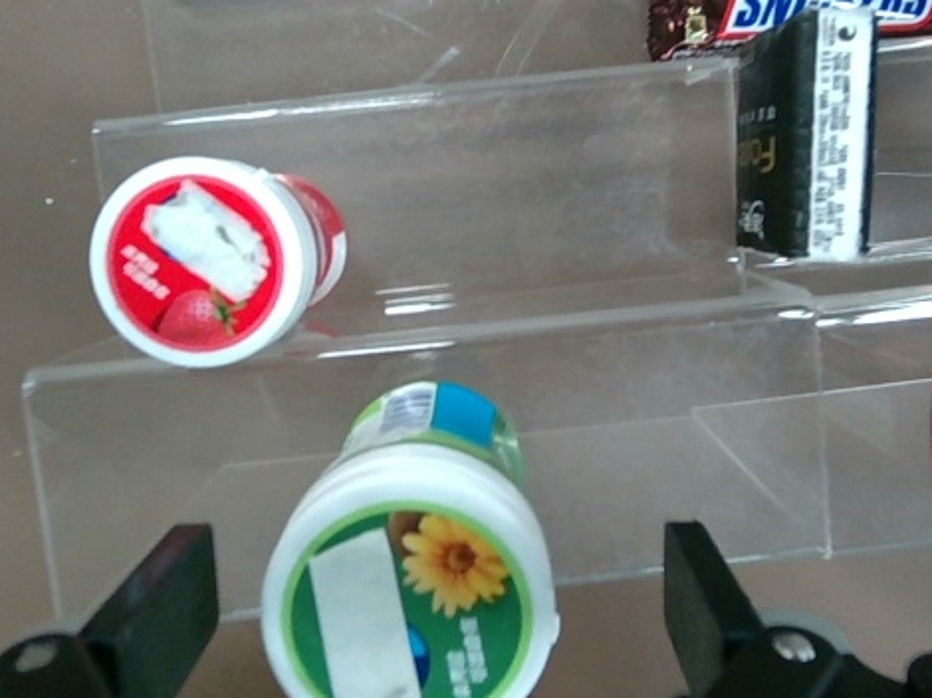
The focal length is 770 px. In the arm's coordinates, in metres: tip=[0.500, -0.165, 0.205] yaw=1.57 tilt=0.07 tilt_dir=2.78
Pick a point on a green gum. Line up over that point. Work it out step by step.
Green gum: pixel (413, 615)
Going straight down, the gripper lands at: (443, 533)
Error right in the image ≈ -0.005 m
Error up in the image ≈ -0.008 m
Image right, in the arm's axes = (cos(yaw), sin(yaw)) = (cos(1.57), sin(1.57)) = (0.001, 1.000)
Image up, in the arm's axes = (-sin(yaw), cos(yaw)) = (-1.000, 0.001)
Move = error right × image right + error up × image up = -0.005 × (0.001, 1.000) + (-0.008) × (-1.000, 0.001) = (0.008, -0.005) m
Target = tip + move = (0.500, -0.165) + (0.008, -0.005) = (0.508, -0.170) m
Distance to move = √(0.008² + (-0.005)²) = 0.009 m
Lined up before the move (within 0.02 m)? 0.009 < 0.02, so yes
